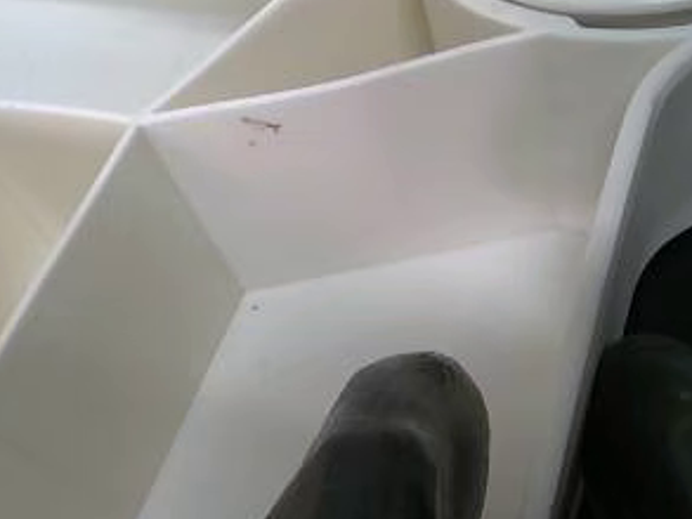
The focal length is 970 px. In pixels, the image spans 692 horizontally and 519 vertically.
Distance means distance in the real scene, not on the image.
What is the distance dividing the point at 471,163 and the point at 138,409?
0.193 feet

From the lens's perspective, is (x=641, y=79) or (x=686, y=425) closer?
(x=686, y=425)

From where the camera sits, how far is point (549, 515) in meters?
0.080

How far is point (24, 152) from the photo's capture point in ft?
0.496

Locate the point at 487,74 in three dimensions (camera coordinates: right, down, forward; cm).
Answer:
(1.8, -2.3, 12.1)

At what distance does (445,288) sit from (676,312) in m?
0.034

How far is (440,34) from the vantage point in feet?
0.451

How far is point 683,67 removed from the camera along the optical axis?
109 mm

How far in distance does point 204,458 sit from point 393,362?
61 mm

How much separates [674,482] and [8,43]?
0.631ft

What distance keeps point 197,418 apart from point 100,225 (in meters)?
0.034

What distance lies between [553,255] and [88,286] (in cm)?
6.5

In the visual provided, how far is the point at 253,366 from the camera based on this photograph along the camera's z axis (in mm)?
149

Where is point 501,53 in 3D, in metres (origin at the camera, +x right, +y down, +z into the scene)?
(0.019, -0.025, 0.119)

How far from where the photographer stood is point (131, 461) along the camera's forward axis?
0.138 meters

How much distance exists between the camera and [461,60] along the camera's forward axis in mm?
121

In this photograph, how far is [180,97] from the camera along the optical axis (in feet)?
0.465

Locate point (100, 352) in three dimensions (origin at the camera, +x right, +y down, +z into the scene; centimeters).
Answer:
(-3.3, 1.3, 13.3)

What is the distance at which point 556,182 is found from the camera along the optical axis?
0.436ft

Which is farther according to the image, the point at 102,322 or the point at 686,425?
the point at 102,322
